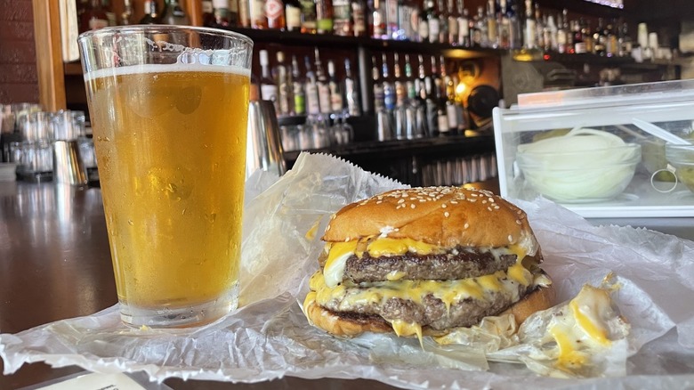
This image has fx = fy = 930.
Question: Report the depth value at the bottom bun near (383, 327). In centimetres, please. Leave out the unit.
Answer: 44.2

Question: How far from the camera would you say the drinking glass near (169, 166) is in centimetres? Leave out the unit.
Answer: 43.5

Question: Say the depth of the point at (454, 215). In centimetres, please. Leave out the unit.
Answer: 46.3

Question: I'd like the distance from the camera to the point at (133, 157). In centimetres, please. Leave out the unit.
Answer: 43.5

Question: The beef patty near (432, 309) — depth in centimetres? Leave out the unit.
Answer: 44.5

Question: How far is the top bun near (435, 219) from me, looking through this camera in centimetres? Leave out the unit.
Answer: 46.0

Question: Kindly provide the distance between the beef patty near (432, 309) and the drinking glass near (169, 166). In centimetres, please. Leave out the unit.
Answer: 14.1

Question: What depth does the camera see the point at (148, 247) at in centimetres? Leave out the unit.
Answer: 44.2

